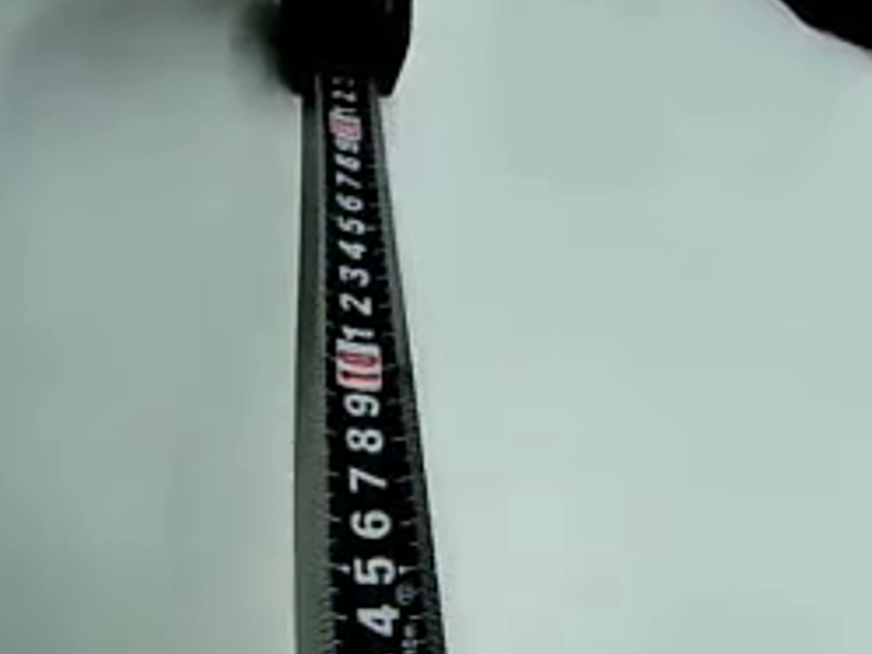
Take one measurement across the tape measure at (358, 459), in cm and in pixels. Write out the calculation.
Real size ≈ 2.7 cm
Edge pixels: (299, 467), (420, 452)
Size in the image = sqrt((420 - 299)^2 + (467 - 452)^2) = 122 px
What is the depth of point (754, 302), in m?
0.22
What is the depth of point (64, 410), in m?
0.17
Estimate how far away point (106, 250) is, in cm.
19.7
